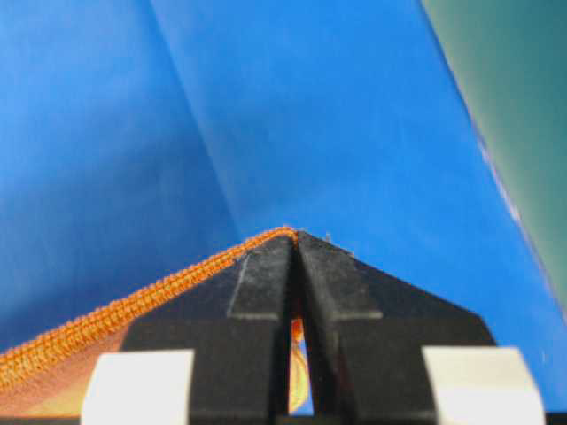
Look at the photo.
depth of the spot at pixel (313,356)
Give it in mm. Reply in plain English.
128 mm from the camera.
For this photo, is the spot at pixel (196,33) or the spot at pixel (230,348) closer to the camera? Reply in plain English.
That would be the spot at pixel (230,348).
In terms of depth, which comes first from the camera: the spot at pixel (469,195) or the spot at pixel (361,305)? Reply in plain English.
The spot at pixel (361,305) is nearer.
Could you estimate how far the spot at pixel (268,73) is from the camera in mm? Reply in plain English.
357 mm, roughly.
